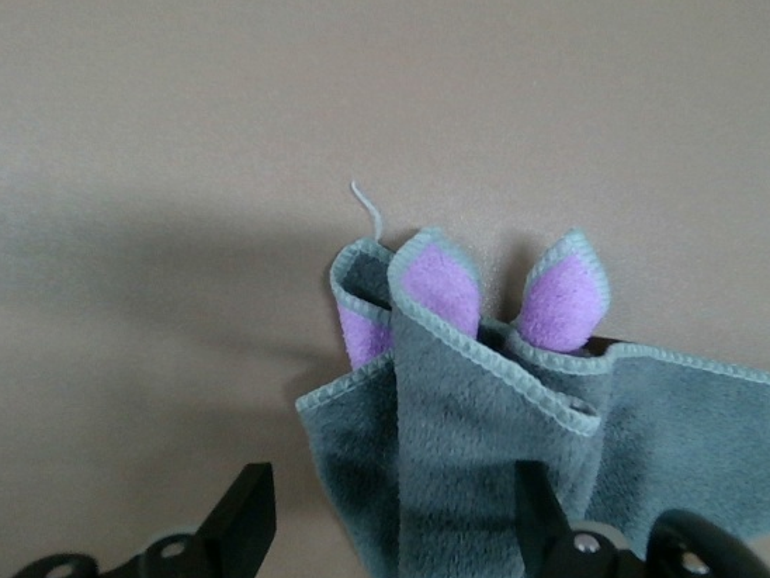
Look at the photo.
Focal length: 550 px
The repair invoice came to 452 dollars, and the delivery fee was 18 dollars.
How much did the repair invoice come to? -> The repair invoice came to 452 dollars.
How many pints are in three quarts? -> Six pints
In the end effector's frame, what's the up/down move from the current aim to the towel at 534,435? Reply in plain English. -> A correction of 0.019 m up.
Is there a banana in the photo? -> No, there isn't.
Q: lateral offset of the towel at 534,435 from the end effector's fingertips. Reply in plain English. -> I'd say 0.041 m to the right.
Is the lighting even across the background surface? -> No, there is a soft, dark shadow on the left side of the surface.
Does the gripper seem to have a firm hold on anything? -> No, its jaws are open near a folded grey-blue and purple cloth, with no clear grip on it.
